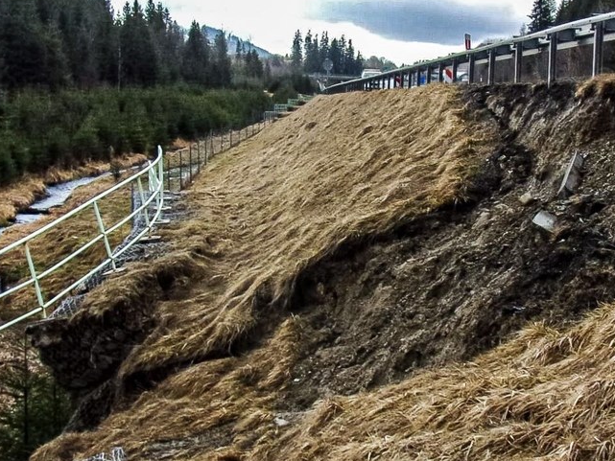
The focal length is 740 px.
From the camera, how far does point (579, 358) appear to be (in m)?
4.09

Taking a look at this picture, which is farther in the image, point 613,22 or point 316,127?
point 316,127

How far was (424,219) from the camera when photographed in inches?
285

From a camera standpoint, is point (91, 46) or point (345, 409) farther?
point (91, 46)

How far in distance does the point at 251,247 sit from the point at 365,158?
8.19 ft

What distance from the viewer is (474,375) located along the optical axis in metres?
4.57

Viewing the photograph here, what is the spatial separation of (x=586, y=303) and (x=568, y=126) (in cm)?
304

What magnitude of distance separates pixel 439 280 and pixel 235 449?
7.18 feet

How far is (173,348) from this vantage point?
739 centimetres

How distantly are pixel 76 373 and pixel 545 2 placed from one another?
75.0 meters

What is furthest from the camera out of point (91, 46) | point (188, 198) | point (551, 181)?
point (91, 46)

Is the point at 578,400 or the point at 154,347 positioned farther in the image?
the point at 154,347

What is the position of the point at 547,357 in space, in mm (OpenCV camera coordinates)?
(1430, 753, 4412)

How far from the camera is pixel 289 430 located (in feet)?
16.6

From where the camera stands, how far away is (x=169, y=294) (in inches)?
348

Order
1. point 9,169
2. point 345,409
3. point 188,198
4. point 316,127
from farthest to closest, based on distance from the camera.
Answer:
point 9,169
point 316,127
point 188,198
point 345,409

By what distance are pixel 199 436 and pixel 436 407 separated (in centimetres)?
223

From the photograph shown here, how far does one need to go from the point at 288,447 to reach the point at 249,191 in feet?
33.5

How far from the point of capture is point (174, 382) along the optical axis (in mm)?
6776

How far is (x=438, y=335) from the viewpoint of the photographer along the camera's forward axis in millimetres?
5561

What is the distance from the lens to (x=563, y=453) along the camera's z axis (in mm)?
3243

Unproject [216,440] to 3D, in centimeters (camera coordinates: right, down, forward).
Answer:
(-68, 156, 557)

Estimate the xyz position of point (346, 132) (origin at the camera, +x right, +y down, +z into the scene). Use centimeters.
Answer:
(82, -204, 1528)
